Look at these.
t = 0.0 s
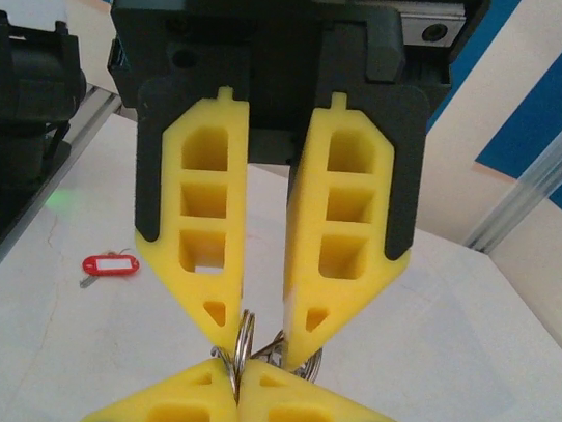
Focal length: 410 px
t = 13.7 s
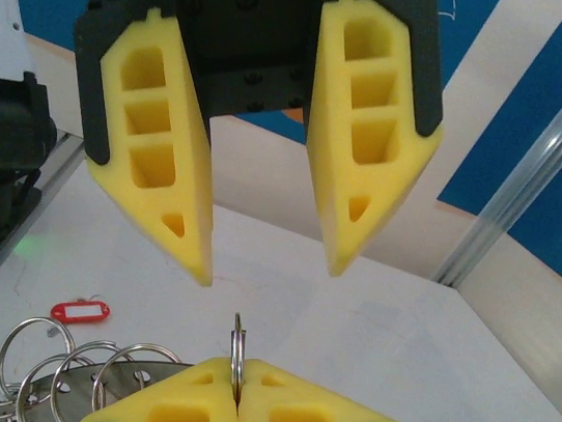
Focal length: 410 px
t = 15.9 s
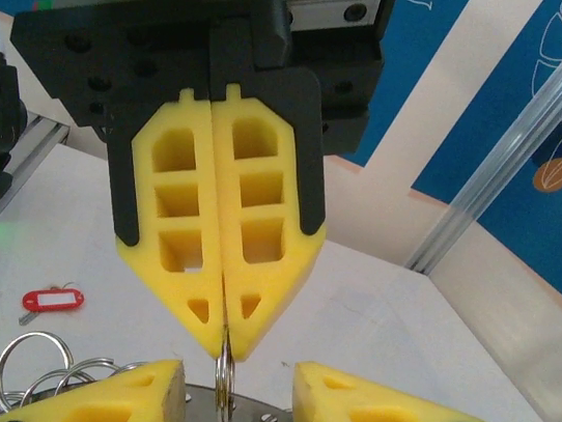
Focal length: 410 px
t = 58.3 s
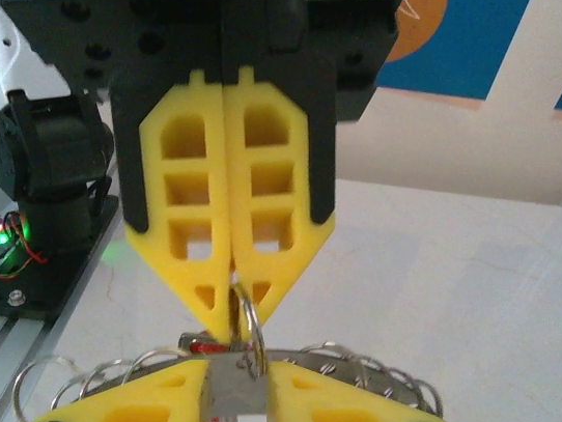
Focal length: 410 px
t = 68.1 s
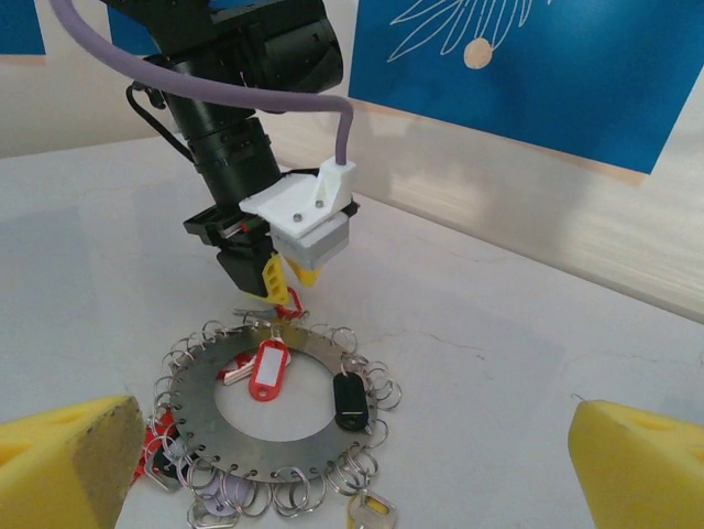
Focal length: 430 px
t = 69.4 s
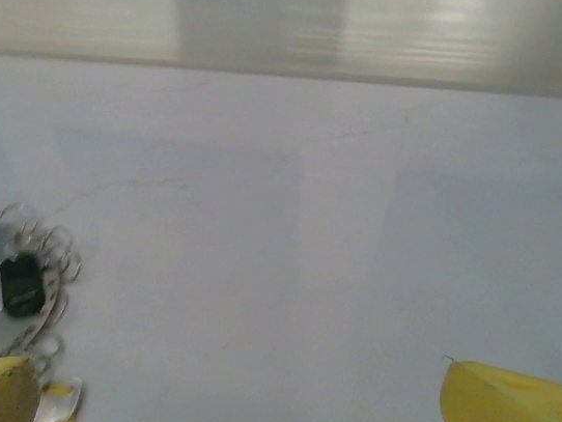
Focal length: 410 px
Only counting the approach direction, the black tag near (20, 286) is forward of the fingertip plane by 11.9 centimetres.
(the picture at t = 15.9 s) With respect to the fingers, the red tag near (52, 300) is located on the left.
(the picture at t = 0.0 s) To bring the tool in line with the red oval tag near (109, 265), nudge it left.
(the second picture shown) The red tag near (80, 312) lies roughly 29.0 centimetres from the fingertips.
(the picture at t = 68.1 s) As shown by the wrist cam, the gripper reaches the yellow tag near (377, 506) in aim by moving down.
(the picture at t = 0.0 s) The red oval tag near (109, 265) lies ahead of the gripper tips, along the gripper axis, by 23.5 centimetres.
